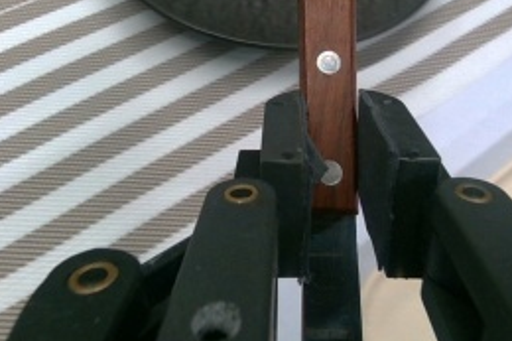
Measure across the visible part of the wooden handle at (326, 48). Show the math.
Actual size: about 1.2 cm
Endpoints: (301, 49), (354, 48)
Apparent size = sqrt((354 - 301)^2 + (49 - 48)^2) = 53 px
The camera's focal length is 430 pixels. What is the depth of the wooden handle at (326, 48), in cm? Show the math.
Distance = focal length * actual size / apparent size = 430 * 1.2 / 53 = 9.7 cm
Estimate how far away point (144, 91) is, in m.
0.208
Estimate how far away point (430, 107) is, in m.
0.224
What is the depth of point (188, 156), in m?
0.197
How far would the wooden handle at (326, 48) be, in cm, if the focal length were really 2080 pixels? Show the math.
Distance = focal length * actual size / apparent size = 2080 * 1.2 / 53 = 47.1 cm
